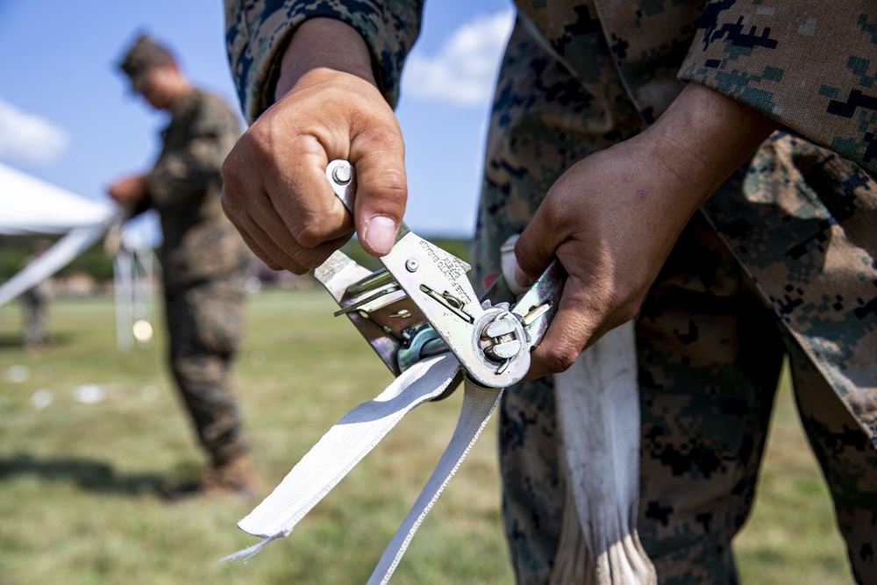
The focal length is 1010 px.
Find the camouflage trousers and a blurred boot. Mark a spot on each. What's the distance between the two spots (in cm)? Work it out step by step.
Camouflage trousers: pixel (209, 359), depth ≈ 382.2 cm
Blurred boot: pixel (221, 481), depth ≈ 375.4 cm
Offset in the image plane ≈ 45.6 cm
Depth offset = 382.2 - 375.4 = 6.8 cm
Distance = √(offset in the image plane² + depth offset²) = √(45.6² + 6.8²) = 46.1 cm
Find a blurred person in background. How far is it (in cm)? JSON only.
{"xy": [196, 260], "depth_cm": 381.6}
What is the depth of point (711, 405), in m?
1.963
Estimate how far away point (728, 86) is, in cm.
172.1
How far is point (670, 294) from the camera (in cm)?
195.0
